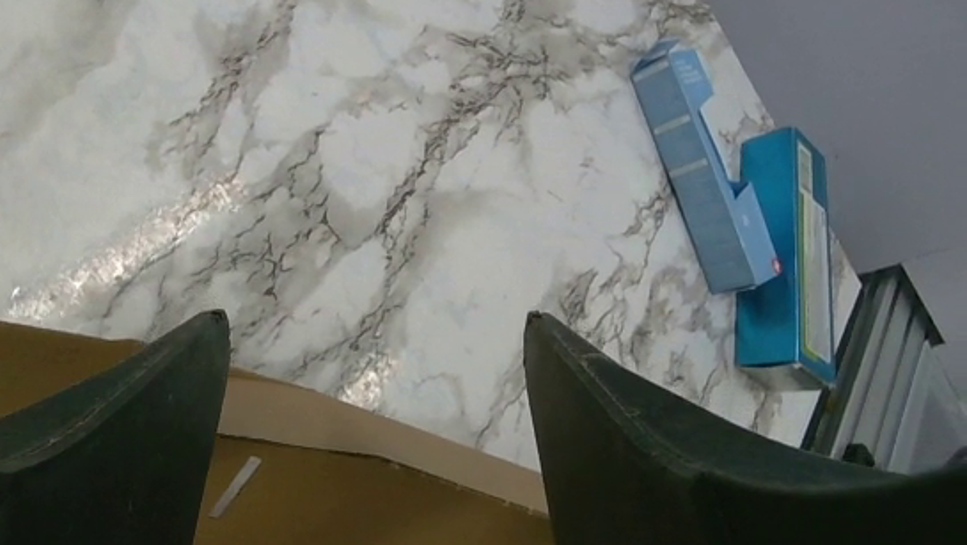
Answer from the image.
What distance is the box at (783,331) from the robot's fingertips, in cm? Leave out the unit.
38.9

